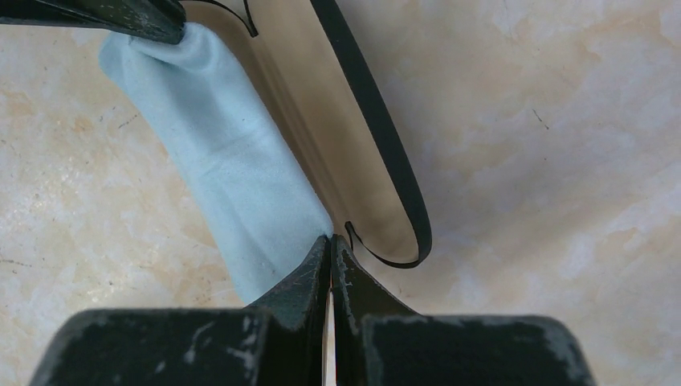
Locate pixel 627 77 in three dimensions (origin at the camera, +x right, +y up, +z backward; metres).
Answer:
(0.137, 0.056, -0.163)

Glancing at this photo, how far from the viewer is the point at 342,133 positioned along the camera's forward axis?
187 millimetres

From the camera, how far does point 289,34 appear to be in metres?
0.182

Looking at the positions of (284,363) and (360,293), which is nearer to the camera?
(284,363)

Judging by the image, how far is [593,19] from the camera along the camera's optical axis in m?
0.162

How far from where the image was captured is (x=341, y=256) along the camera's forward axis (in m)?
0.116

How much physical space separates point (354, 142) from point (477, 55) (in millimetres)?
75

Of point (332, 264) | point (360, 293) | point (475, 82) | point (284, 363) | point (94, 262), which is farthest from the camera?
point (94, 262)

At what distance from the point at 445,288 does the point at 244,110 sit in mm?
141

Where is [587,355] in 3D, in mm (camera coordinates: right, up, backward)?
(134, -87, -187)

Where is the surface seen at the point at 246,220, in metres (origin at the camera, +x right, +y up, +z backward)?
(-0.041, -0.011, -0.151)

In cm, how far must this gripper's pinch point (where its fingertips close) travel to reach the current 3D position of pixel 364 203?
4.6

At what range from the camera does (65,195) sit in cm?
22.9

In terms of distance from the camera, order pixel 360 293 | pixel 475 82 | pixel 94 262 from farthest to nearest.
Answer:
1. pixel 94 262
2. pixel 475 82
3. pixel 360 293

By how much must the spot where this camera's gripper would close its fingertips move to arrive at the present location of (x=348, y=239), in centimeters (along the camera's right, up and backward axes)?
(0.8, -0.4, -4.2)

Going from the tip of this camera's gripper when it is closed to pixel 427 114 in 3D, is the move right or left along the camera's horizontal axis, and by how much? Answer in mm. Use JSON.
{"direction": "right", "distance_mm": 49}

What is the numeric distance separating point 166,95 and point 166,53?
1.7cm

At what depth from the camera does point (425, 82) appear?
179 millimetres

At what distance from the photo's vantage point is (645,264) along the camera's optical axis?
0.573 ft

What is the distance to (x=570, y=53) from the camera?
16.6 centimetres

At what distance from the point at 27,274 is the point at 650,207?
15.26 inches

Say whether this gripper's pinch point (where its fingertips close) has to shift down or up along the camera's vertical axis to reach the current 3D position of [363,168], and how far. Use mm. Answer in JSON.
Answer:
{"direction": "up", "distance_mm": 35}

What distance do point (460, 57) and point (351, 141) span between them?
0.227 feet

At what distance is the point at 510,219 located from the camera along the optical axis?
183 mm

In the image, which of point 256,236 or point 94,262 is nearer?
point 256,236

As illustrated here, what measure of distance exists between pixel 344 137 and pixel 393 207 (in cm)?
4.6
